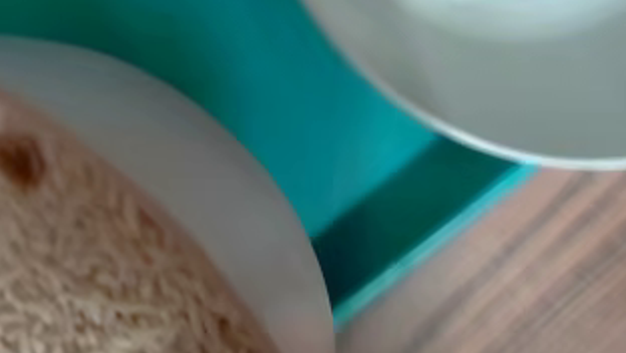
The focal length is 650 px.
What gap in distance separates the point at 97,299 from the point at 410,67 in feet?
0.239

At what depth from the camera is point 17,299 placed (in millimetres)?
126

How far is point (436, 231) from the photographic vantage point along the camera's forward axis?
0.472 ft

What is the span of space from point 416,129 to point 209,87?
0.047 m

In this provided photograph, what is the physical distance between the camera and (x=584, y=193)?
166 mm

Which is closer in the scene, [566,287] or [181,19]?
[181,19]

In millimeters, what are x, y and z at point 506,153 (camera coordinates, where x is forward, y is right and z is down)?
(100, 30, -4)

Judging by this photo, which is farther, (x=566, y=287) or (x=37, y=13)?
(x=566, y=287)

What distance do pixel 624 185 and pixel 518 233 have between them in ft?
0.099

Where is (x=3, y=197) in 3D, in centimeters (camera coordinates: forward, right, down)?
(11.9, -5.6, 0.4)

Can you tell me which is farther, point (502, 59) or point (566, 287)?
point (566, 287)

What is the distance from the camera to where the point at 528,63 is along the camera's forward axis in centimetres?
12.6

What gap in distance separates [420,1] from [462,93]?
3.0 cm

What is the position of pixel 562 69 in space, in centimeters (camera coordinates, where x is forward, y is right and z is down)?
(12.4, 4.8, -2.1)

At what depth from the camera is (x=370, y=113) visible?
14.6 cm

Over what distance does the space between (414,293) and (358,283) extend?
1.25 inches

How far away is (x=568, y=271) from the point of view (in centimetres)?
17.5

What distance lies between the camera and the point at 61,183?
11.9cm

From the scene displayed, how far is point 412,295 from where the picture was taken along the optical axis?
17.3cm

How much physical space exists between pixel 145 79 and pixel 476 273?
98 mm

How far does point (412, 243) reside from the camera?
0.146 m
